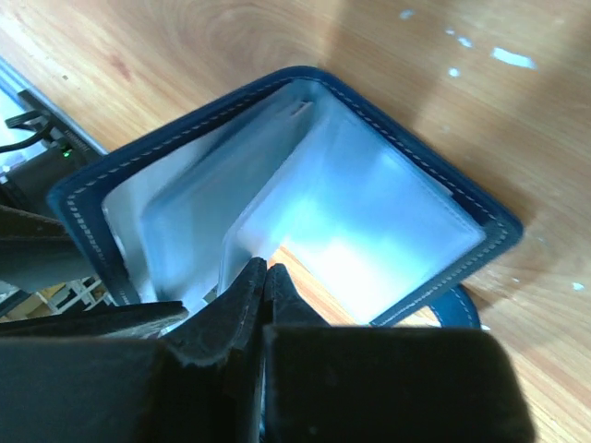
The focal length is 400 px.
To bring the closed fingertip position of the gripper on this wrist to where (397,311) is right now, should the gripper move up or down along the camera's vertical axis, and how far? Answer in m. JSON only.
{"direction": "down", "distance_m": 0.020}

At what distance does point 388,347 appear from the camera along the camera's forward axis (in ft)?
0.109

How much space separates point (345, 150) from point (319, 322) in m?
0.061

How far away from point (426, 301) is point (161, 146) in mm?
109

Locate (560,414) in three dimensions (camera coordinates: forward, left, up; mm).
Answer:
(148, -98, -71)

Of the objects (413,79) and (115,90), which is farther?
(115,90)

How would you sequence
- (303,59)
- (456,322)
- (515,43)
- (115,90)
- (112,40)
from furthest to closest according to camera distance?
(115,90) > (112,40) > (456,322) > (303,59) > (515,43)

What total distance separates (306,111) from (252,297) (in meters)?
0.060

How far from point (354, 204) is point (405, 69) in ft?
0.168

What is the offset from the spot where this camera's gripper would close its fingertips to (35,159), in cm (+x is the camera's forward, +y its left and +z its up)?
(19.9, 22.5, 7.4)

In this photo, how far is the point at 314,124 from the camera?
12.8cm

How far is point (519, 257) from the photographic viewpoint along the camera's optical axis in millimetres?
117

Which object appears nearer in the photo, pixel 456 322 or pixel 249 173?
pixel 249 173

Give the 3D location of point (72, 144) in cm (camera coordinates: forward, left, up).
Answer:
(35.6, 20.5, 7.1)

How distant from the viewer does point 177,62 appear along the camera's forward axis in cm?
17.4

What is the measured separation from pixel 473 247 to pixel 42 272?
0.136 meters

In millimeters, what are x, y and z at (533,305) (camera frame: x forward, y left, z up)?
(124, -74, -26)

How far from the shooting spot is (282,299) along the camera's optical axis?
10.3cm

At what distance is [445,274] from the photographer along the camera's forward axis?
130 mm

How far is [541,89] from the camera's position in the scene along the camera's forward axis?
0.283 feet

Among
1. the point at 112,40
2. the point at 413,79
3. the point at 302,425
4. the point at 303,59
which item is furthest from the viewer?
the point at 112,40

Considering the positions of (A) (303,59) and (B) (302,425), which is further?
(A) (303,59)

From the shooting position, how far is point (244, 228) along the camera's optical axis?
0.410 ft

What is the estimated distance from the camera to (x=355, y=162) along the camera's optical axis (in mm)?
128

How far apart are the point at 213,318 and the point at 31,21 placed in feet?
0.930

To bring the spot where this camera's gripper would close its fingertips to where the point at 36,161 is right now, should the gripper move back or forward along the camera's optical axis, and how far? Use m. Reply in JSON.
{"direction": "forward", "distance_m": 0.196}

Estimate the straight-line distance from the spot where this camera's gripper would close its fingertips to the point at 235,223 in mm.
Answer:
28
